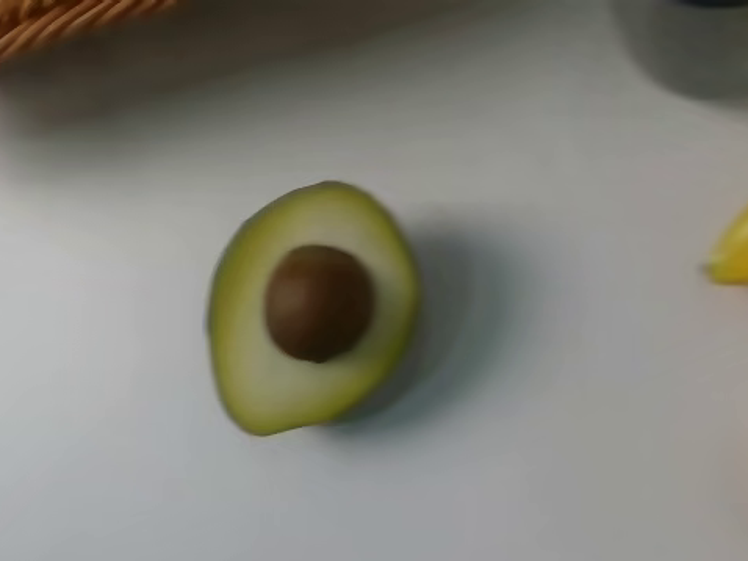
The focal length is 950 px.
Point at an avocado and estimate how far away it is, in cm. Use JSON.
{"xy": [315, 298], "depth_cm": 30.9}
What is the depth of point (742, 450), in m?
0.33
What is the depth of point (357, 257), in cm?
32.1
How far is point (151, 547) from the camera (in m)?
0.37
